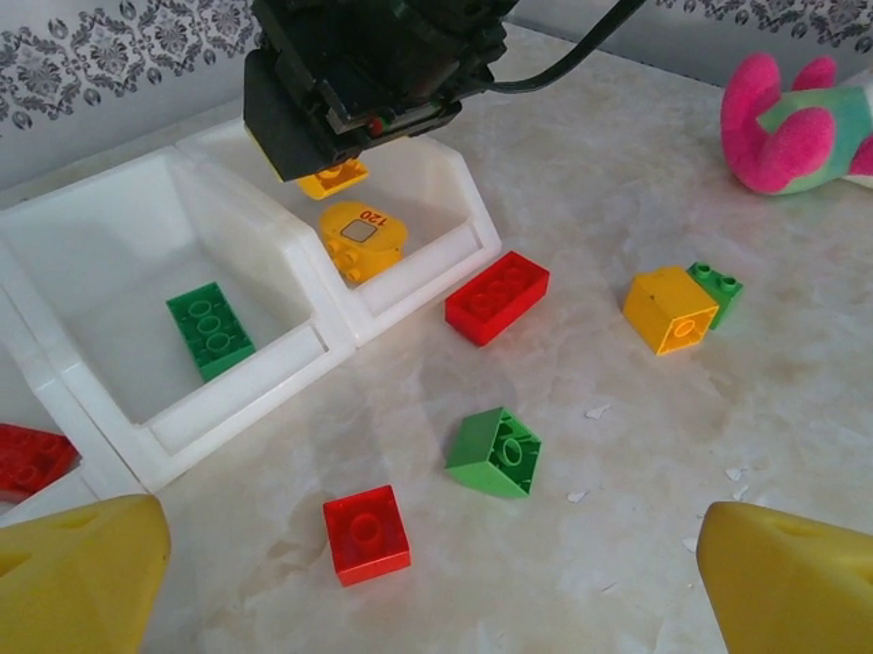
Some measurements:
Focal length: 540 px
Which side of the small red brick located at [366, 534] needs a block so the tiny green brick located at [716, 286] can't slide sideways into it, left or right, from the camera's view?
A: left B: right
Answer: B: right
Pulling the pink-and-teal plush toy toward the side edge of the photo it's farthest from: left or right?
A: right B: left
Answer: B: left
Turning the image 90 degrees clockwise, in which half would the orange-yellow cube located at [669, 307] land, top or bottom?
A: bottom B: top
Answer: A: bottom
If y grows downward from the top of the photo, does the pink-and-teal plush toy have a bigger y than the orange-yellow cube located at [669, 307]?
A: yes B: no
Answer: B: no
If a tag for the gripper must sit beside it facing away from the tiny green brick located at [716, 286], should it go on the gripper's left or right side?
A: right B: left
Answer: B: left
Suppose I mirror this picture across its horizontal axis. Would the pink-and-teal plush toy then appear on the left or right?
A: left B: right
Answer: B: right
